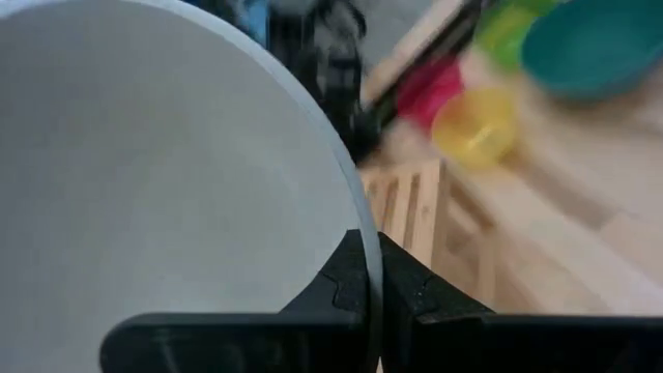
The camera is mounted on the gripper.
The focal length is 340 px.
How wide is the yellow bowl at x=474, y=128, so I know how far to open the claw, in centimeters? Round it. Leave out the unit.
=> 12
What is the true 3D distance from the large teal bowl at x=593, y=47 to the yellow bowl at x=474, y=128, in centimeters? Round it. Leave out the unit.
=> 18
